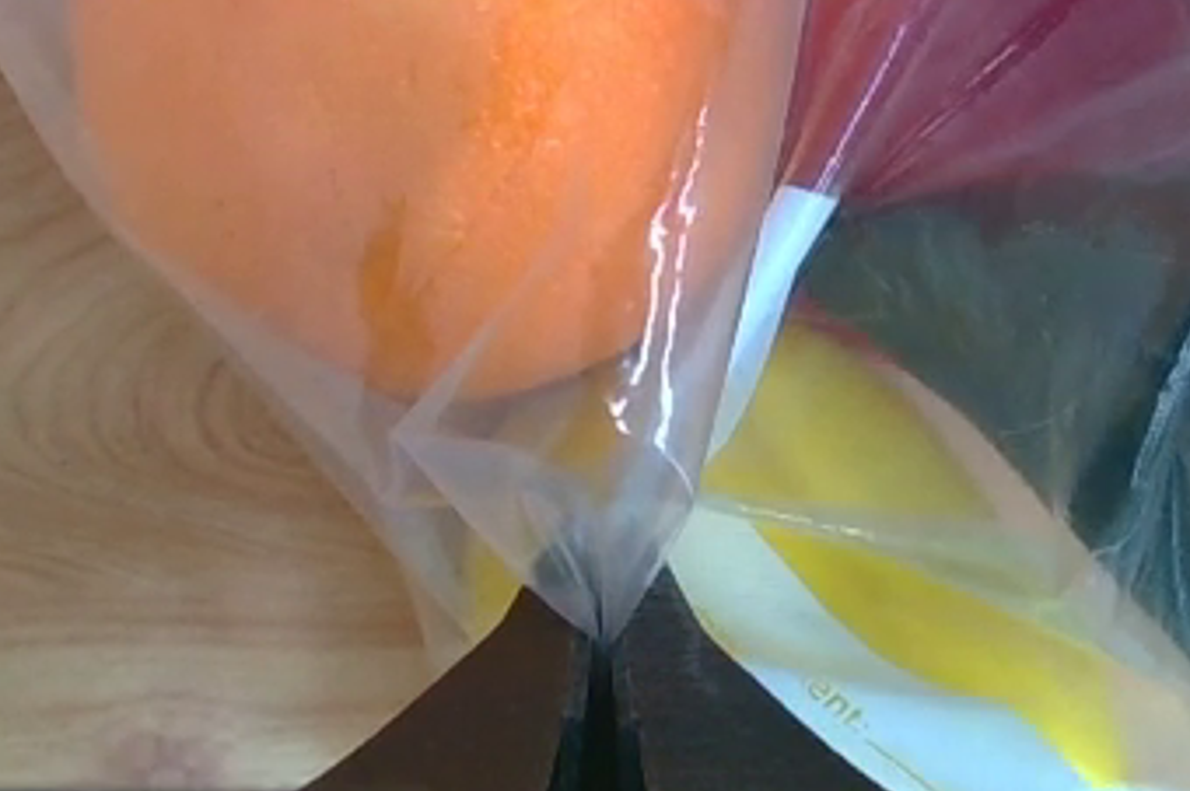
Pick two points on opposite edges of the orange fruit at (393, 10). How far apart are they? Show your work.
Actual size ≈ 6.8 cm
Endpoints: (72, 17), (768, 4)
Apparent size = √((768 - 72)² + (17 - 4)²) = 696 px
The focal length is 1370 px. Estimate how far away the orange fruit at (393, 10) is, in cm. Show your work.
Distance = focal length × actual size / apparent size = 1370 × 6.8 / 696 = 13.4 cm
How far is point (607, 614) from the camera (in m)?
0.116
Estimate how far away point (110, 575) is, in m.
0.169
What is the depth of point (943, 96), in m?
0.150
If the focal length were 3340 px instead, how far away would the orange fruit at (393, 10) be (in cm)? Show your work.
Distance = focal length × actual size / apparent size = 3340 × 6.8 / 696 = 32.6 cm
